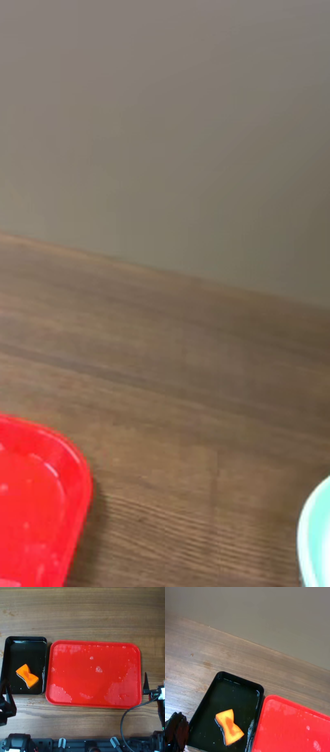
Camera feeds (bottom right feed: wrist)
How far ahead of the fingertips, in the direction they point, is the orange sponge at pixel (229, 727)?
around 9.6 inches
how far do I still have to push forward to be even with the smaller black tray at pixel (206, 711)
around 11.7 inches
Align with the orange sponge at pixel (229, 727): left or right?
left
